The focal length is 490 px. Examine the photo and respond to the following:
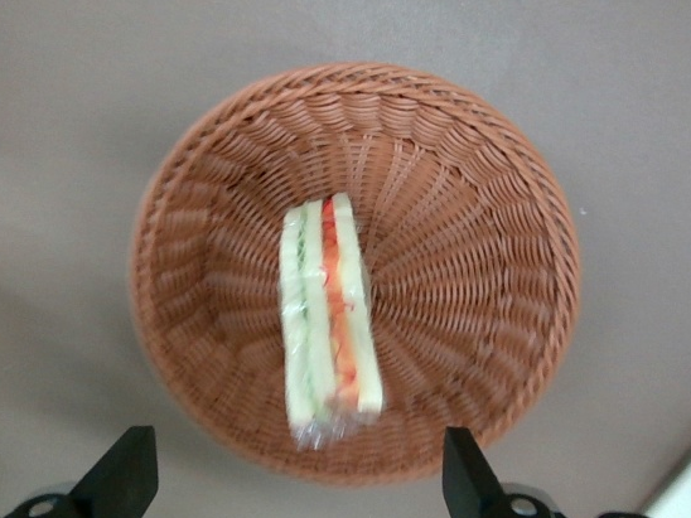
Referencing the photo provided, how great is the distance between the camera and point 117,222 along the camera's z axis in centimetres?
37.0

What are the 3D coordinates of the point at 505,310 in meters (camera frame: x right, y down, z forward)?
(0.116, 0.038, 0.356)

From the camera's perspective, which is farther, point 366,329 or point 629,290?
point 629,290

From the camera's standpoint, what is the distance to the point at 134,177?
1.179 feet

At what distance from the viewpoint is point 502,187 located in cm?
31.8

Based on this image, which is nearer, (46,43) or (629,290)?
(46,43)

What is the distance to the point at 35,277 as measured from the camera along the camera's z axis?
1.271 feet

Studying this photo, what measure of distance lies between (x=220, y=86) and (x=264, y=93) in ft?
0.21

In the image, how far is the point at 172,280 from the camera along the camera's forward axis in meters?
0.34

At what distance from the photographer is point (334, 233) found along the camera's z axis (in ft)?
1.03

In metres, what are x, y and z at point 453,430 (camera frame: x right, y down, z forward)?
(0.031, 0.050, 0.141)

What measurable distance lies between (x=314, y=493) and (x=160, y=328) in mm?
217

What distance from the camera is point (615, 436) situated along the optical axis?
0.40m

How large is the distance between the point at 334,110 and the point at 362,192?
0.06 metres

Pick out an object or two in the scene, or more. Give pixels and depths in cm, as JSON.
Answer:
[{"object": "basket", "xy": [487, 197], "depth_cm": 33.2}]

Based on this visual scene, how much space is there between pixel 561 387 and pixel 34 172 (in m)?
0.44

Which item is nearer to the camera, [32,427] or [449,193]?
[449,193]

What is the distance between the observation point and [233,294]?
0.37m
